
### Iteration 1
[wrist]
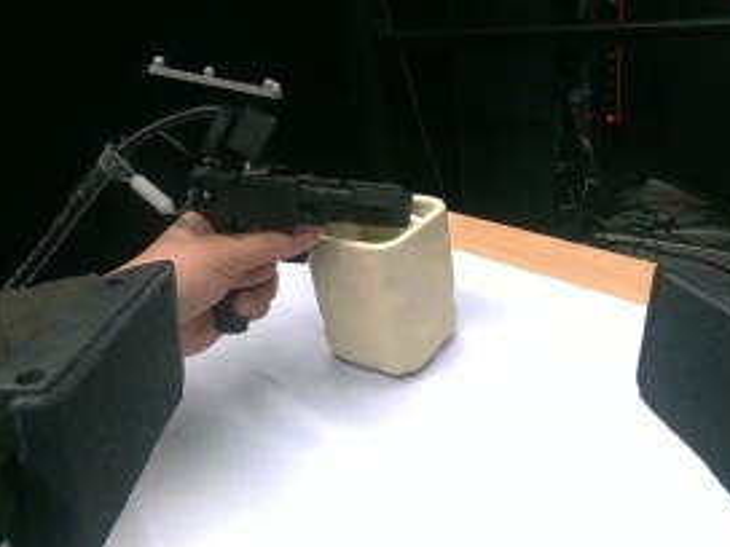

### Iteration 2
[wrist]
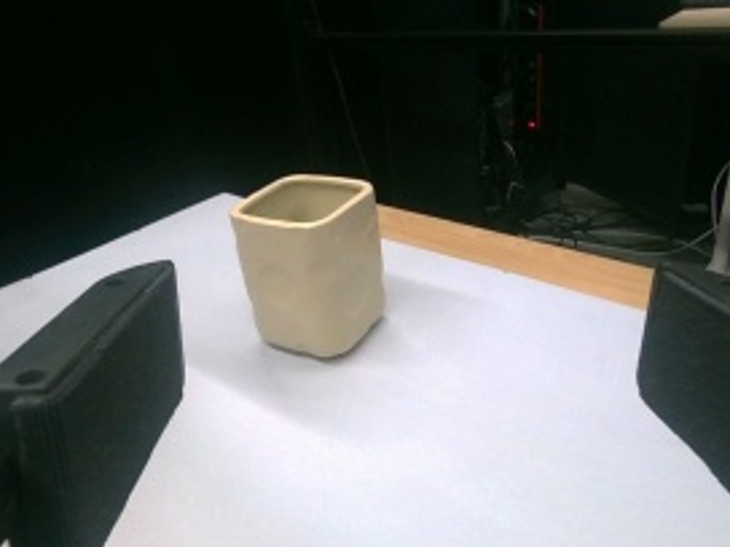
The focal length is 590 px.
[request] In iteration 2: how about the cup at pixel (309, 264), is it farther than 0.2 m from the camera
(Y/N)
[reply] Y.
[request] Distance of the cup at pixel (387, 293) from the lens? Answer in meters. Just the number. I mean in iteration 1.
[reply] 0.375
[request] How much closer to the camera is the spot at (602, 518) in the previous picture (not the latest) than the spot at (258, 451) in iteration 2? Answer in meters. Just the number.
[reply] 0.046
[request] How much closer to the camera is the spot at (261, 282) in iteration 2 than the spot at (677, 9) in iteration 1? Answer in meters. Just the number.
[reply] 1.373
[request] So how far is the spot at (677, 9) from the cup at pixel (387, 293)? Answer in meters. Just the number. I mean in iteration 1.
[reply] 1.869
